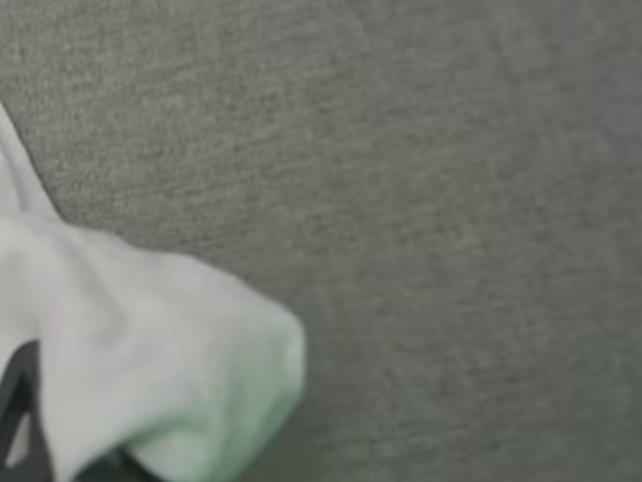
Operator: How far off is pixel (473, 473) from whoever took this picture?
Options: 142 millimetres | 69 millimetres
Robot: 142 millimetres
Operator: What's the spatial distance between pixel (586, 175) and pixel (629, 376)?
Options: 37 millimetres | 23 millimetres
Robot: 37 millimetres
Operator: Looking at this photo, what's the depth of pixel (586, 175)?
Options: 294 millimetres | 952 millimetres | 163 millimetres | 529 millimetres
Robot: 163 millimetres
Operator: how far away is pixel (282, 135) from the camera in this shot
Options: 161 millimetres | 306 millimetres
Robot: 161 millimetres
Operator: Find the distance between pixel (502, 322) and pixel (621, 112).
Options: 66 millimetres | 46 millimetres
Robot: 46 millimetres
